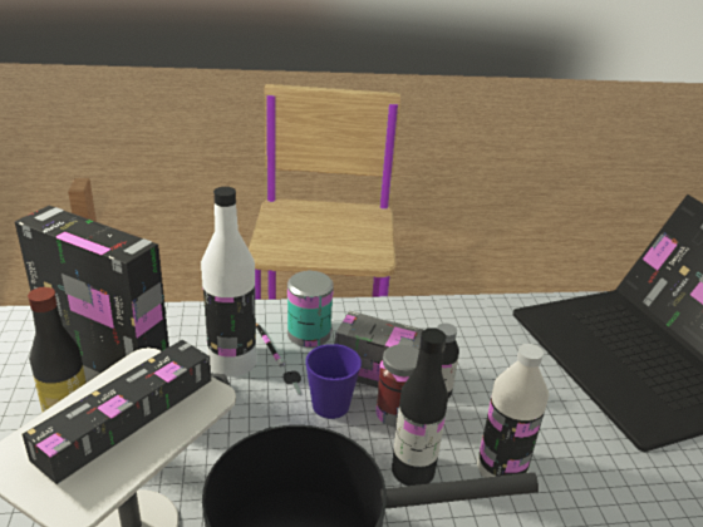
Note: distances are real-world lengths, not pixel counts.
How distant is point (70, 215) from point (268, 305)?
0.416 meters

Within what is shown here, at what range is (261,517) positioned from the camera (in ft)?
2.796

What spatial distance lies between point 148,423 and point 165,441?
0.034m

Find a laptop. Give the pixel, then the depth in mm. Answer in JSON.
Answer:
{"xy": [694, 330], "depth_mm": 1179}

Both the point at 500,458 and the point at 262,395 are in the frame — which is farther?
the point at 262,395

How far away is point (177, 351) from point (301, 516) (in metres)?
0.262

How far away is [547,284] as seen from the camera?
2.845 m

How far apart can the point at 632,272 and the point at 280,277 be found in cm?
167.4

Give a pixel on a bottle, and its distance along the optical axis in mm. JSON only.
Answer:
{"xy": [53, 351], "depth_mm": 862}

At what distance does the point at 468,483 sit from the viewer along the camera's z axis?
0.752 metres

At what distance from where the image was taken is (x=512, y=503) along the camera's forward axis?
2.933 ft

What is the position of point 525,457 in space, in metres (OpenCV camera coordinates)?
(0.228, 0.254, 0.894)

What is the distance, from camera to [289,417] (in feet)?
3.306

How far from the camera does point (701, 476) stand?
0.951 metres

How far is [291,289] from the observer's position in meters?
1.100

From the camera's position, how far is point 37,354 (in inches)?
33.96

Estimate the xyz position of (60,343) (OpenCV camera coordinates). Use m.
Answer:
(-0.361, 0.099, 0.866)

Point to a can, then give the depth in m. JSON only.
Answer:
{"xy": [309, 309], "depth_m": 1.101}
